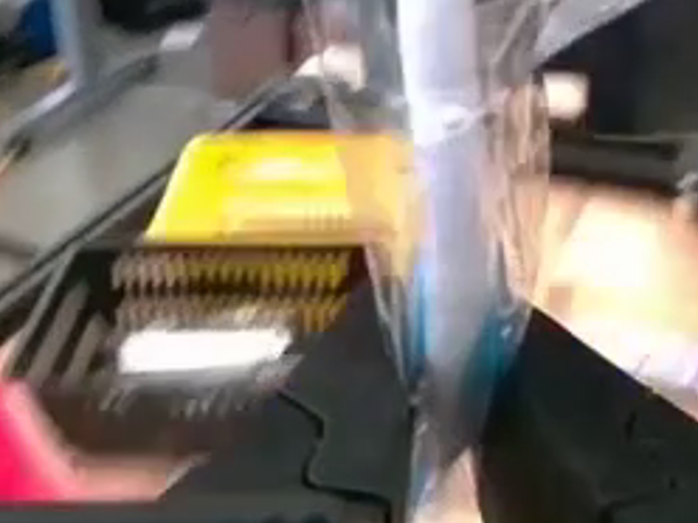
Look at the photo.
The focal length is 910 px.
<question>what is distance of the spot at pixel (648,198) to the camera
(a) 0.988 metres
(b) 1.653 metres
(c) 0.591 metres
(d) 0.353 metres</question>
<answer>c</answer>
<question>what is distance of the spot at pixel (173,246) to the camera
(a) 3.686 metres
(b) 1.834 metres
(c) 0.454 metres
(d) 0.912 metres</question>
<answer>c</answer>
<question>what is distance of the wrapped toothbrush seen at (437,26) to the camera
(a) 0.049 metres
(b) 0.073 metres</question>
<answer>b</answer>
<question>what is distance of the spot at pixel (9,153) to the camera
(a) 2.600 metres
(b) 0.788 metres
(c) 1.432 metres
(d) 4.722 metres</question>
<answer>a</answer>
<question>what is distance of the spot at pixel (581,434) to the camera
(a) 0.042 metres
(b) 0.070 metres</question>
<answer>b</answer>
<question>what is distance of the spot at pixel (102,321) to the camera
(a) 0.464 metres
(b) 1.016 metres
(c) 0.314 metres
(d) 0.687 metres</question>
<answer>a</answer>
